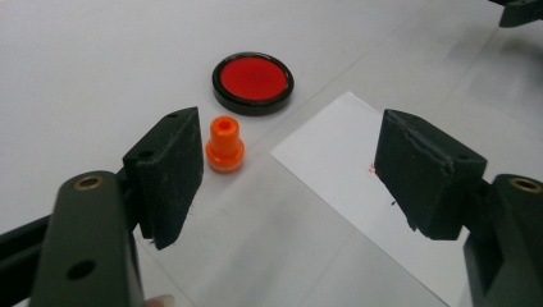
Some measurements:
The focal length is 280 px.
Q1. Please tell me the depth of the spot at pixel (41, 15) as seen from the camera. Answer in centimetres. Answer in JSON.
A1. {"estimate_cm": 26.5}

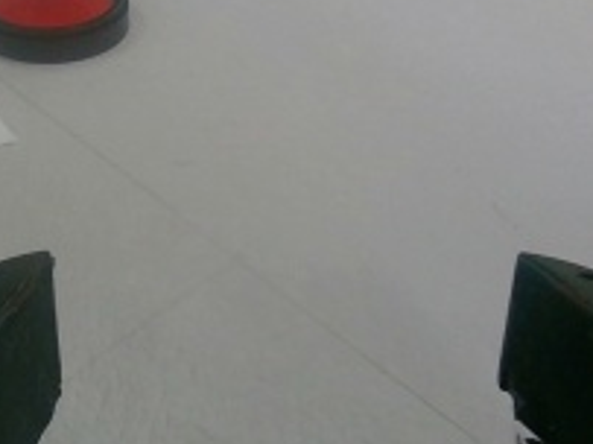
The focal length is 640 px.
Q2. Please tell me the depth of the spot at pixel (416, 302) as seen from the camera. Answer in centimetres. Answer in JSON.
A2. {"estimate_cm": 19.6}

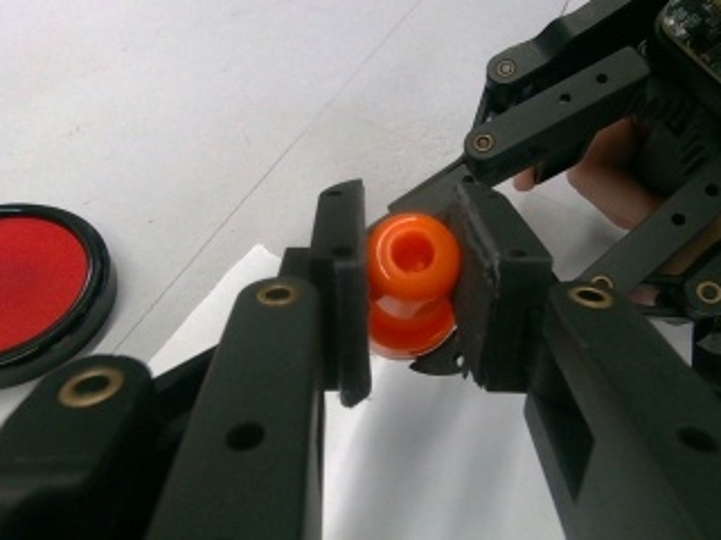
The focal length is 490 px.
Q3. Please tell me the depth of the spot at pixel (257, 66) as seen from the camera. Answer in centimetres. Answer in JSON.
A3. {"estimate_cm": 26.9}

